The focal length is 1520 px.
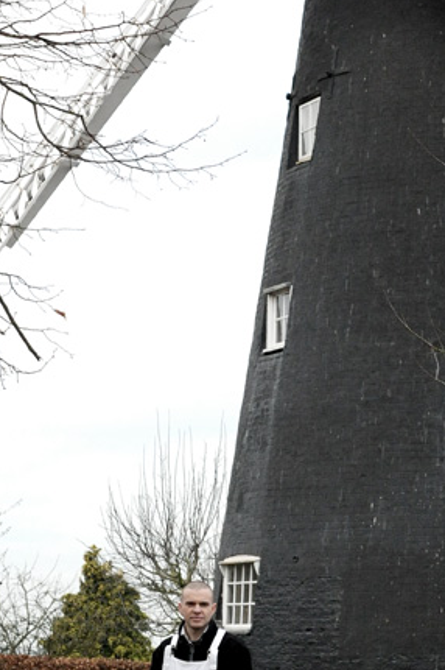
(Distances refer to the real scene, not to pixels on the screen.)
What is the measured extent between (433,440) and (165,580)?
16.1 meters

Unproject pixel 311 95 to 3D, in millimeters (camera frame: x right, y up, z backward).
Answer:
(1144, 3038, -19463)

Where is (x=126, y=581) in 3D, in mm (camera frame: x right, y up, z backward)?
(-2311, -5970, -36820)

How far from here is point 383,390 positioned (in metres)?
17.6

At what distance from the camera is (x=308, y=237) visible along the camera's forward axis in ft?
61.6

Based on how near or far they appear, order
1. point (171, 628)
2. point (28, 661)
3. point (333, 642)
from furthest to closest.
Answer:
point (171, 628) > point (28, 661) > point (333, 642)

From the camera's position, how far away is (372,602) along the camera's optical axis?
1719cm

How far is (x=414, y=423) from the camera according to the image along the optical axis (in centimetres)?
1736

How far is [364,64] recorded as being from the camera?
18.6 meters

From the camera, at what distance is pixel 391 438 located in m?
17.4

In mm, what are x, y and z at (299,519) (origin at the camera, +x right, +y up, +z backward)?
(915, -2191, -17988)

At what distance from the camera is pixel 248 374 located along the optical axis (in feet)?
66.1

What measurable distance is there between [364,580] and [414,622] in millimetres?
744

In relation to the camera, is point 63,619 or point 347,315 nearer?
point 347,315

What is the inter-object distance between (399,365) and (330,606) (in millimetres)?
2904

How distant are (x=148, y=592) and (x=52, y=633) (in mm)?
4036

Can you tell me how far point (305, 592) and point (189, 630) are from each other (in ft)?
32.5

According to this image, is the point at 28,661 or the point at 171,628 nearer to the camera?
the point at 28,661

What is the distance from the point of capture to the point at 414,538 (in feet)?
56.1

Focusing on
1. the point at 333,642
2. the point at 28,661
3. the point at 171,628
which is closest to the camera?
the point at 333,642

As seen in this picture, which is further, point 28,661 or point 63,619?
point 63,619

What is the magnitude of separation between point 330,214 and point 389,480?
11.1ft

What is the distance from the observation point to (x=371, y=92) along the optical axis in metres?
18.4
